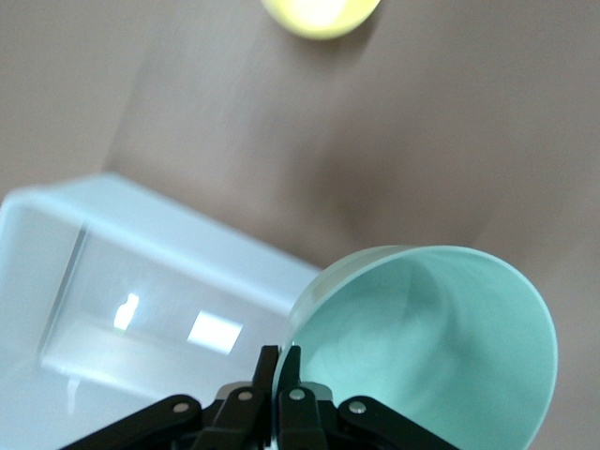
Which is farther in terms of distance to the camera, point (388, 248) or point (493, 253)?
point (493, 253)

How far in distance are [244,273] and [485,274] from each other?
0.16 m

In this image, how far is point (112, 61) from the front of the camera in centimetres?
26.9

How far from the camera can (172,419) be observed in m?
0.10

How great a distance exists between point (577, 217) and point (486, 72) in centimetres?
16.7

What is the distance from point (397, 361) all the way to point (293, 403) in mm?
109

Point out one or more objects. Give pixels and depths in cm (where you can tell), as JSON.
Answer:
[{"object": "bowl", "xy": [432, 337], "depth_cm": 19.9}, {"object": "clear bin", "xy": [141, 282]}]

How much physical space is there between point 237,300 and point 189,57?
210 millimetres

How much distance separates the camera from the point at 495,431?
170 millimetres

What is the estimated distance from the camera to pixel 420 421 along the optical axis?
19.4cm

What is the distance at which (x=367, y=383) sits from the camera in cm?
20.4

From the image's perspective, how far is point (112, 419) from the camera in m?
0.36

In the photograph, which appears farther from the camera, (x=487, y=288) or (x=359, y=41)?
(x=359, y=41)

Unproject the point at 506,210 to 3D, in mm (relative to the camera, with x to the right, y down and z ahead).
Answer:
(187, -17, 331)

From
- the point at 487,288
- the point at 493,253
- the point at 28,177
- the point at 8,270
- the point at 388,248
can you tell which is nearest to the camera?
the point at 388,248

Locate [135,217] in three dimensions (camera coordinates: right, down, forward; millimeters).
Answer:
(-121, -9, 262)

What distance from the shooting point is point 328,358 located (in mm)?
196

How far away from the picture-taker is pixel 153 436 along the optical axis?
3.82 inches
